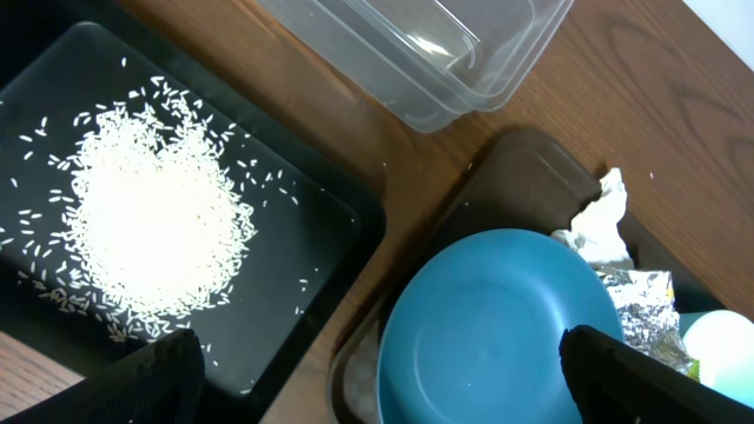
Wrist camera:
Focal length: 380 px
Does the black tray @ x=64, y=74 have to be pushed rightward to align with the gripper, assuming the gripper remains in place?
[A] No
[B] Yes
[B] Yes
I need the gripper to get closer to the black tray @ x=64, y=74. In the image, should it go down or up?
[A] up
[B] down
[A] up
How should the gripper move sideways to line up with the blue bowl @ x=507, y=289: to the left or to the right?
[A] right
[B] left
[A] right
